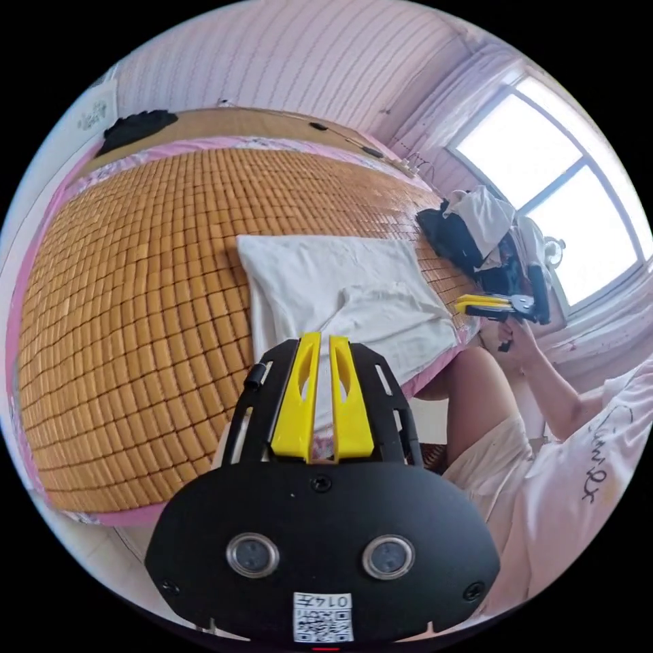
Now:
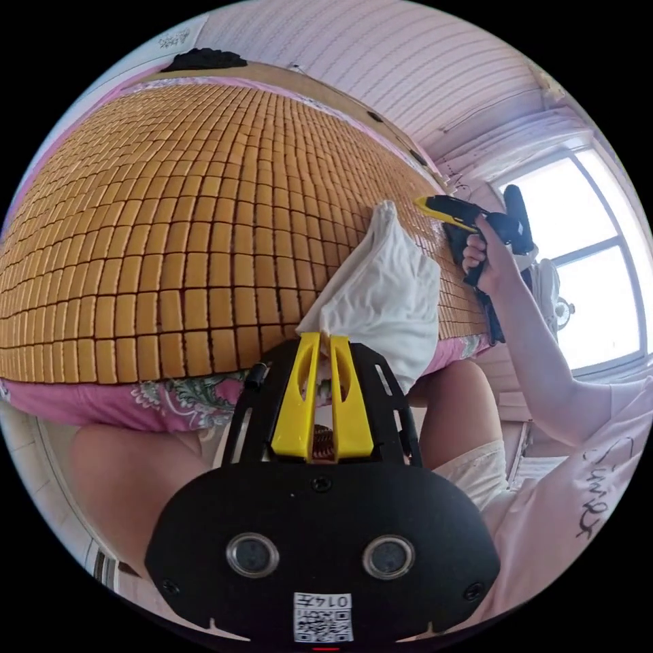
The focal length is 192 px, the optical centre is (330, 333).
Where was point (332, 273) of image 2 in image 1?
hidden
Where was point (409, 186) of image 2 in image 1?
[374, 196]
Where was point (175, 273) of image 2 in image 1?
[228, 392]
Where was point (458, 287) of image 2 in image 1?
[448, 280]
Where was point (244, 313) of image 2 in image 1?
hidden
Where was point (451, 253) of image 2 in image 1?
[433, 246]
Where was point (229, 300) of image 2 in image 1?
hidden
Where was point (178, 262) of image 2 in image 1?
[226, 383]
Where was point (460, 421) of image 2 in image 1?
[477, 406]
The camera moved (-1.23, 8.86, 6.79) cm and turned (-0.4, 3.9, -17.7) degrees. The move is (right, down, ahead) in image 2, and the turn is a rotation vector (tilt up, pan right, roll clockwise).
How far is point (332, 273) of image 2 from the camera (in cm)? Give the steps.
Match in image 1: hidden, so can't triangulate
Estimated depth: about 25.4 cm
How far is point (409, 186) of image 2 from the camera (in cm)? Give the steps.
Match in image 1: (374, 196)
Lens distortion: too large to triangulate
Estimated depth: about 55.2 cm
